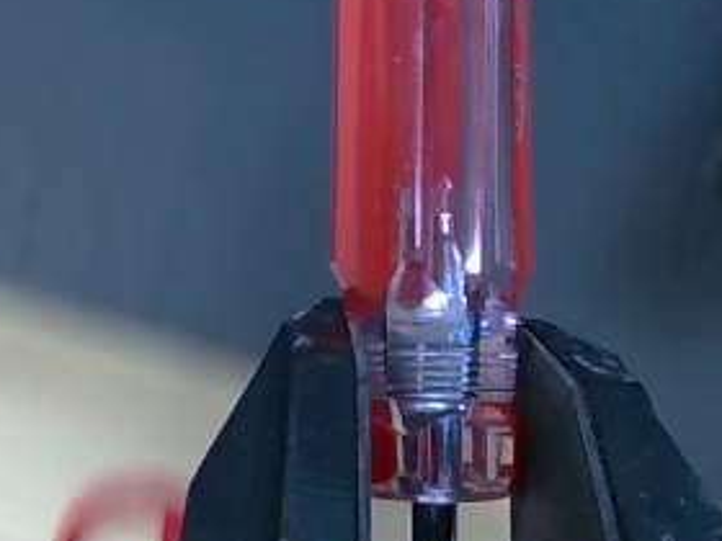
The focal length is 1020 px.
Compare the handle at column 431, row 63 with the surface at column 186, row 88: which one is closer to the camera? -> The handle at column 431, row 63.
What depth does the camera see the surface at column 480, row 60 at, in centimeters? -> ~11.3 centimeters.
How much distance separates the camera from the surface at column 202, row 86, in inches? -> ~11.7 inches.
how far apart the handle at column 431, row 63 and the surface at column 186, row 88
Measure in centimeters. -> ~19.7 centimeters.
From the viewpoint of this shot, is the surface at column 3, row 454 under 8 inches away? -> No.
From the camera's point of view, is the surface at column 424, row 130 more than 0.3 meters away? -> No.
